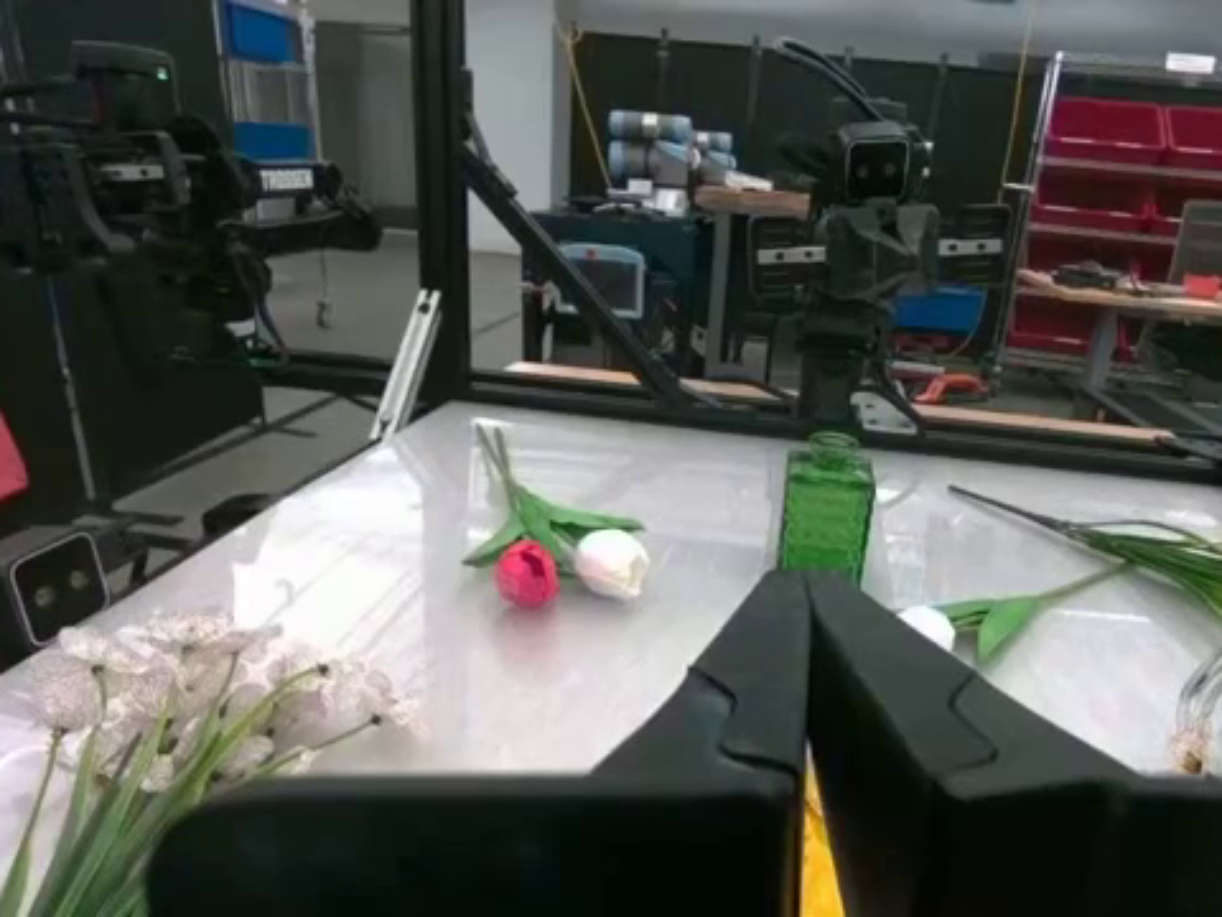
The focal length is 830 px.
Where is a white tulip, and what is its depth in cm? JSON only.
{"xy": [612, 559], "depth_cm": 44.6}
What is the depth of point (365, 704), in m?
0.33
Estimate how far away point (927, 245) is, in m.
0.55
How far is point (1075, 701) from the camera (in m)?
0.40
